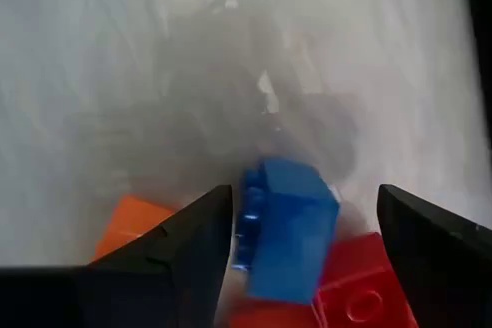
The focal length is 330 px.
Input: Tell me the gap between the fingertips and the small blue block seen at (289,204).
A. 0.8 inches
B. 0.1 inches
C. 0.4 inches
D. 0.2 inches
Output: A. 0.8 inches
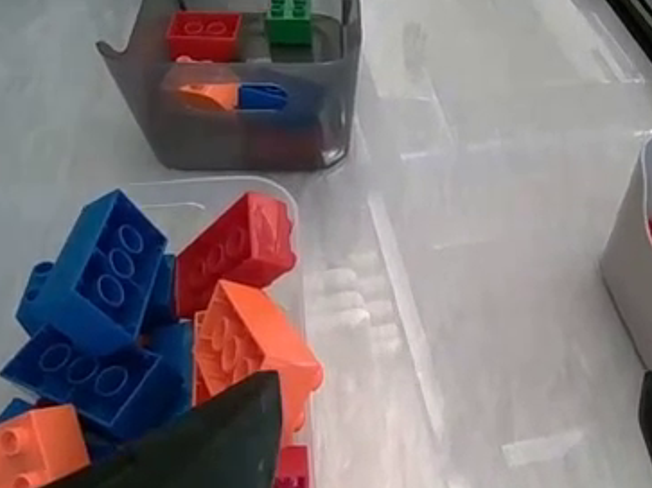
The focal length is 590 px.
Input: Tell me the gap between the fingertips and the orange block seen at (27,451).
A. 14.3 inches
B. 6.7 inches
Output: B. 6.7 inches
